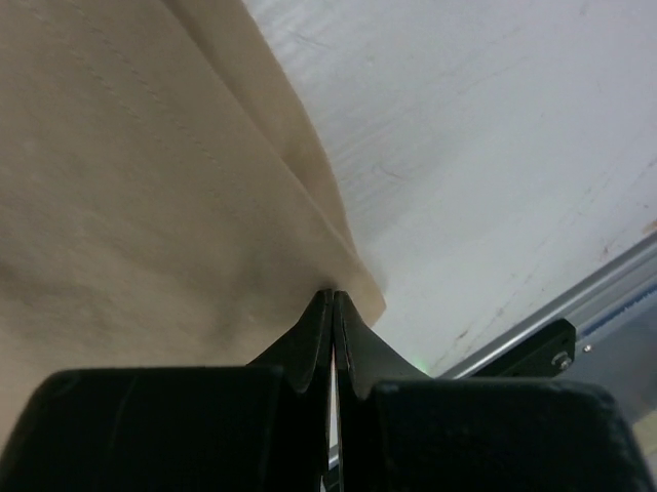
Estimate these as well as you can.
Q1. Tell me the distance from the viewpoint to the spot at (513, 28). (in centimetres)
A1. 12.2 centimetres.

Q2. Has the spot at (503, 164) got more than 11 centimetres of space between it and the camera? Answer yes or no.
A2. Yes

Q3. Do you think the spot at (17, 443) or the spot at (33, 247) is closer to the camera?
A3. The spot at (17, 443), by the look of it.

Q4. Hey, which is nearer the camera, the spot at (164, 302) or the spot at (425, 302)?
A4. The spot at (164, 302) sits closer.

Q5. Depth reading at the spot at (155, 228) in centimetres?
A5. About 11.3 centimetres from the camera.

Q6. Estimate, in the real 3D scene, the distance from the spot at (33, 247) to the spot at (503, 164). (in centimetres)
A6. I get 15.7 centimetres.

